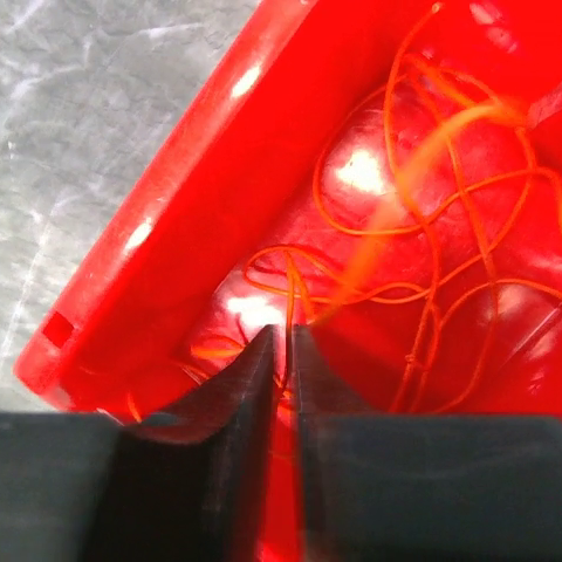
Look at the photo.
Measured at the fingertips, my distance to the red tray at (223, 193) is 55 mm.
